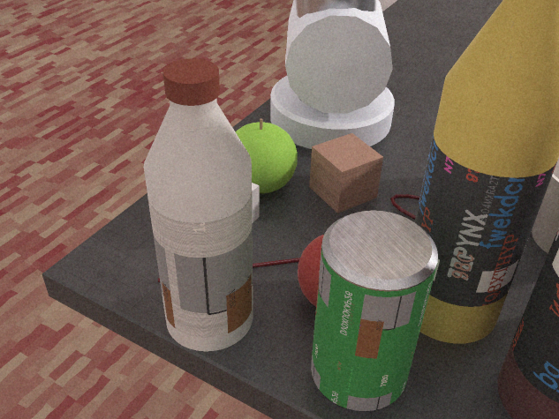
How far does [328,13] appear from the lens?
557mm

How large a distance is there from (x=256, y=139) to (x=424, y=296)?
24.9 centimetres

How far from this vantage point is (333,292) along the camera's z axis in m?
0.344

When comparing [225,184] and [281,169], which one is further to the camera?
[281,169]

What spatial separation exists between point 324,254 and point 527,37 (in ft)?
0.514

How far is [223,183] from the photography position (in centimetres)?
35.2

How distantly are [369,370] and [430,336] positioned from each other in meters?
0.099

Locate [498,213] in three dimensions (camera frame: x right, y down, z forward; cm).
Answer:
(13.2, 0.2, 36.8)

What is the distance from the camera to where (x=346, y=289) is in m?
0.334

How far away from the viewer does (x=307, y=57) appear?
1.900 feet

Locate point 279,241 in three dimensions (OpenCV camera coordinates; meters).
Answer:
(0.000, 0.027, 0.528)

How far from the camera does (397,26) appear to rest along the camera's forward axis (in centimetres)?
89.8

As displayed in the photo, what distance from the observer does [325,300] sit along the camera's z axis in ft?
1.170

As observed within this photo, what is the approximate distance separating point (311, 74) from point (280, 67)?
6.692 feet

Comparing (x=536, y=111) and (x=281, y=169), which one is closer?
(x=536, y=111)

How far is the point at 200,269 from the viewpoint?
1.263 ft
